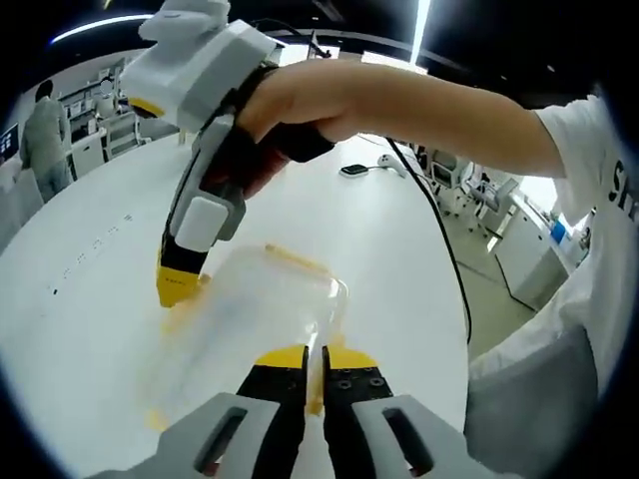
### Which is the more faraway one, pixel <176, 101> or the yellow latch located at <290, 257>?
The yellow latch located at <290, 257> is the more distant one.

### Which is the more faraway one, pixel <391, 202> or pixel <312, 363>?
Pixel <391, 202> is the more distant one.

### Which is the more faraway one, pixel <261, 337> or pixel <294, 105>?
Pixel <261, 337> is the more distant one.

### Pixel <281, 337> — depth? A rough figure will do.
0.20m from the camera.

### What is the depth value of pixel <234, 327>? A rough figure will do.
Around 0.20m.

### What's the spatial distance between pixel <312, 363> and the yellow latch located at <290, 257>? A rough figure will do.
I get 0.15m.

